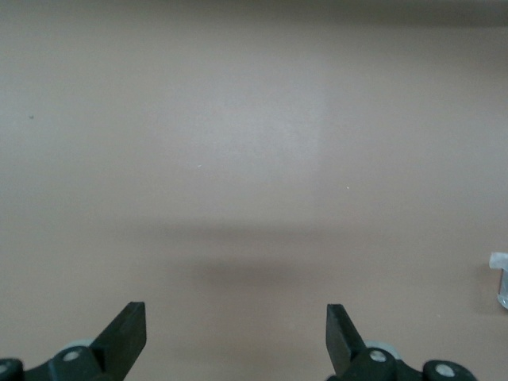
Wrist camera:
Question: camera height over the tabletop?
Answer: about 0.560 m

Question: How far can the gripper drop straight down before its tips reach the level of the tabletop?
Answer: about 0.403 m

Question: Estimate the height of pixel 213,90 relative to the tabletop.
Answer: about 0.000 m

